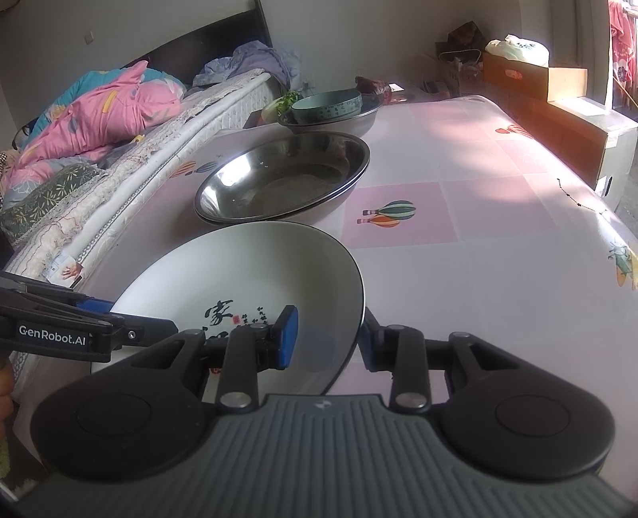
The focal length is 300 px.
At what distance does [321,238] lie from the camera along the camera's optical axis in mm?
178

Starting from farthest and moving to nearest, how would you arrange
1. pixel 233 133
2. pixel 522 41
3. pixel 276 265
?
pixel 522 41, pixel 233 133, pixel 276 265

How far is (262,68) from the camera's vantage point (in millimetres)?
1324

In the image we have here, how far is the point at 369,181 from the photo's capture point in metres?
0.328

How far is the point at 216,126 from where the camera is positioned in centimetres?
91.0

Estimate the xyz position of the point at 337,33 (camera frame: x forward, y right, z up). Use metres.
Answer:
(1.537, 0.092, 1.328)

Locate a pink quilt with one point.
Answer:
[99,115]

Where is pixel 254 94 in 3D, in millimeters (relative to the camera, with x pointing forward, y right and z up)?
(1260, -321, 709)

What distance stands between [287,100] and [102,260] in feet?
1.769

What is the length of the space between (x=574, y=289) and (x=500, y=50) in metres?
1.003

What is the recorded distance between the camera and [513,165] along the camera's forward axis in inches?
11.64

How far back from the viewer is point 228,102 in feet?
3.095

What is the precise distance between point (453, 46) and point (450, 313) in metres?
1.866

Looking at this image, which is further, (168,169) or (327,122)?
(168,169)

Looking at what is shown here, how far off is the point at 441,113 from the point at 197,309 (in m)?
0.490

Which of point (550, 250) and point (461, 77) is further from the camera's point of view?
point (461, 77)

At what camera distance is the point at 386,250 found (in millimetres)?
241

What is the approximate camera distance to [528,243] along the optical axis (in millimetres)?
207
